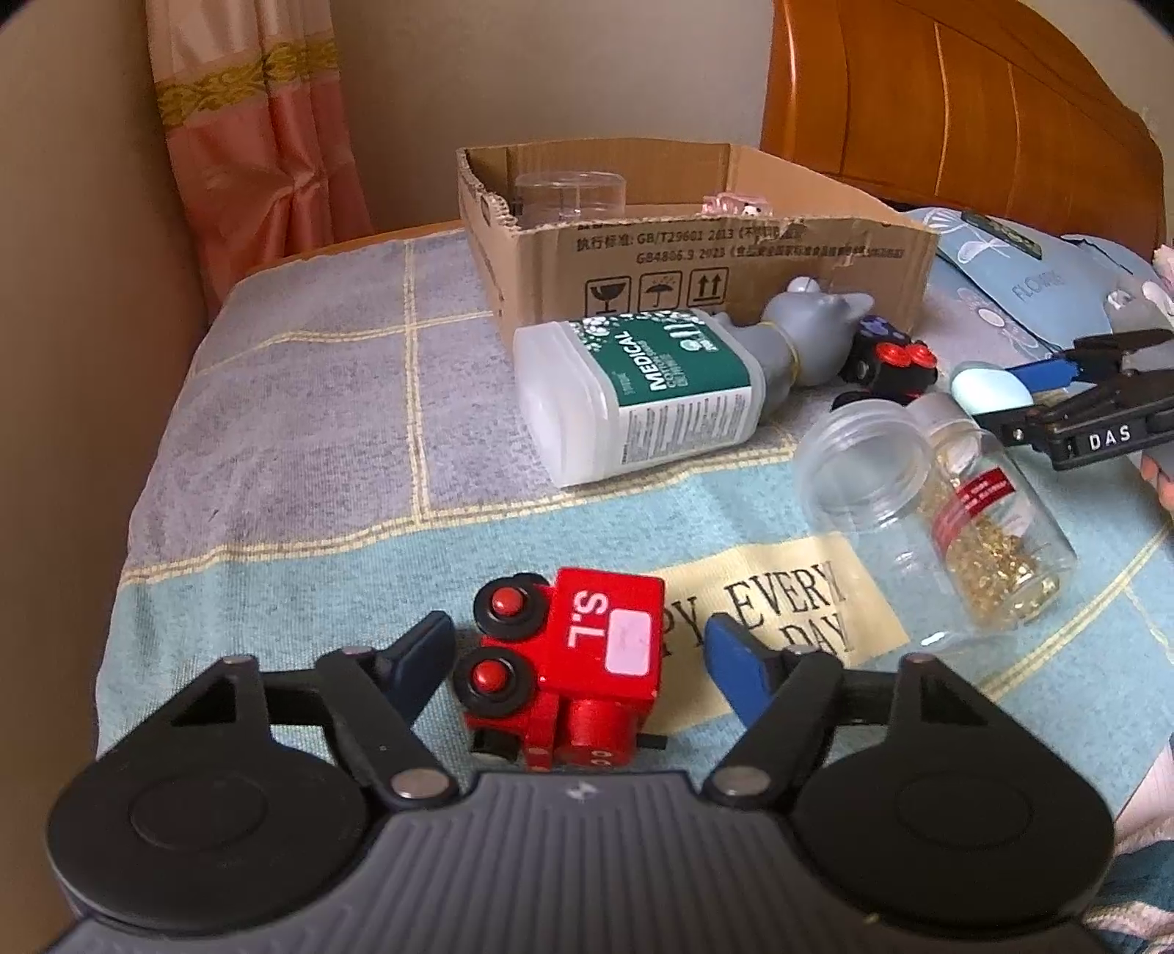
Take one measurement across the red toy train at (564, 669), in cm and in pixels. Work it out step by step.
Real span ≈ 4.8 cm
Edge pixels: (456, 669), (660, 669)
Apparent span = 660 - 456 = 204 px
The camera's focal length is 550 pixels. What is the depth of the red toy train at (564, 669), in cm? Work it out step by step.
Depth = focal length × real span / apparent span = 550 × 4.8 / 204 = 12.9 cm
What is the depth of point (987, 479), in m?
0.151
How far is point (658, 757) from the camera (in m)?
0.136
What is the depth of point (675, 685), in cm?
15.1
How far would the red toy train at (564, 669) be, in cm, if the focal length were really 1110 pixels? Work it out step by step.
Depth = focal length × real span / apparent span = 1110 × 4.8 / 204 = 26.1 cm
